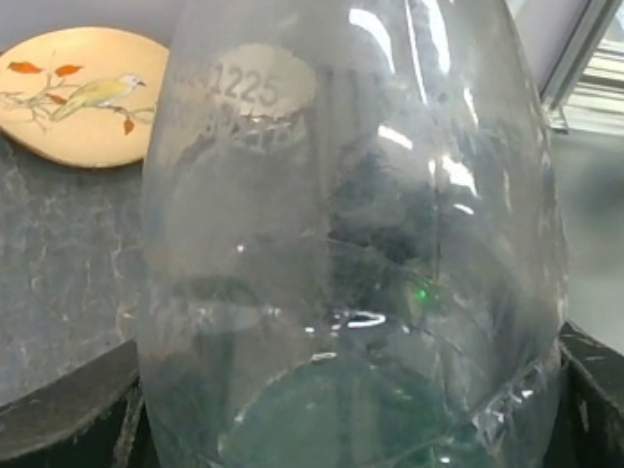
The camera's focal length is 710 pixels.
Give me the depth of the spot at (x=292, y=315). The camera is 75 millimetres from the spot at (x=292, y=315).
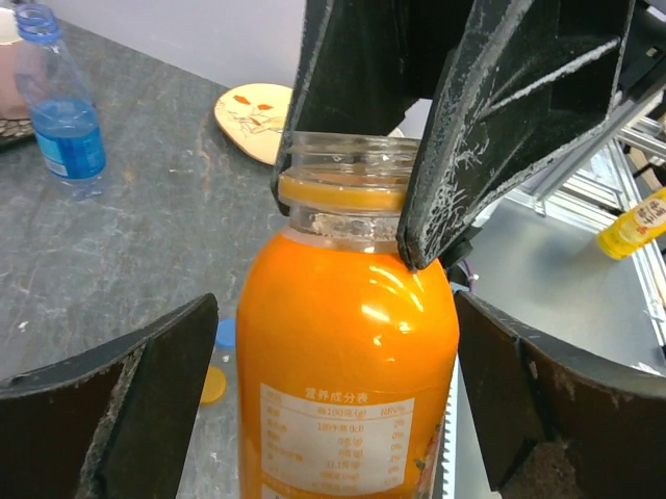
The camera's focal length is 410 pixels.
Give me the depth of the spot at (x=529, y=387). The camera is 91 millimetres from the spot at (x=529, y=387).
